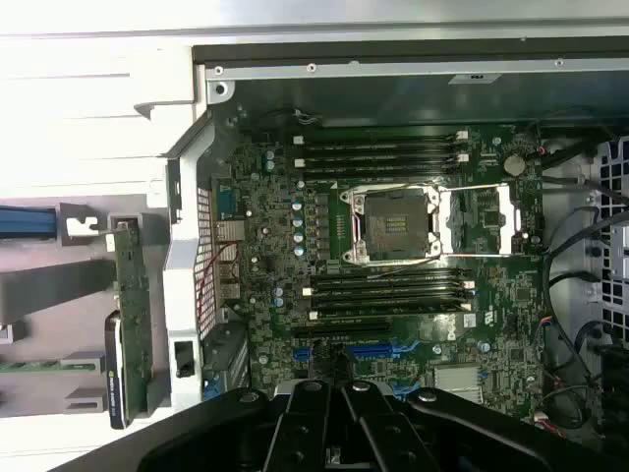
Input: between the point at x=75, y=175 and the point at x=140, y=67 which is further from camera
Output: the point at x=75, y=175
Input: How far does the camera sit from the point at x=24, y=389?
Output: ~14.5 in
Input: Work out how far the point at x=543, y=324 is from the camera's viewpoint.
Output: ~14.2 in
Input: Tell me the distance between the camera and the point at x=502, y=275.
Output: ~14.5 in
